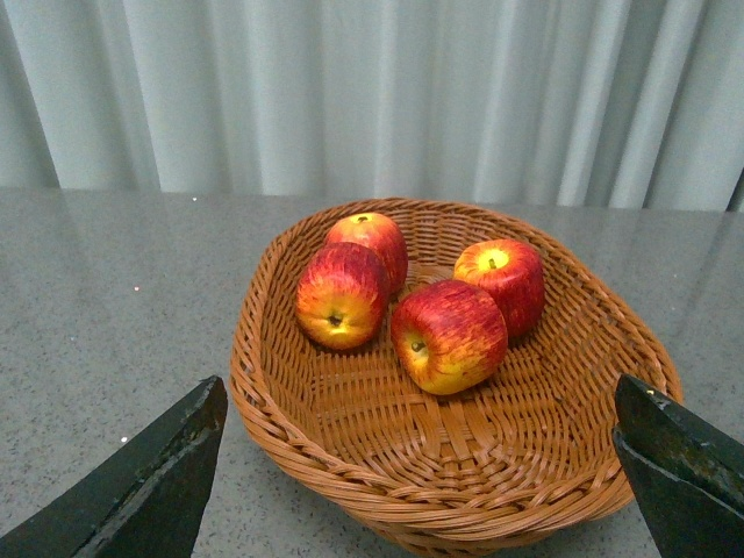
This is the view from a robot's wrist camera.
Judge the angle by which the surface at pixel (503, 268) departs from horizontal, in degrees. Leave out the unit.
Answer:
20
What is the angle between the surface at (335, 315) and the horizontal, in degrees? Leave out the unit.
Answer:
88
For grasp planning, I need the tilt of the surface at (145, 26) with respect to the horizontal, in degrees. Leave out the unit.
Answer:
89
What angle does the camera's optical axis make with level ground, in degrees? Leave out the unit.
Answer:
29
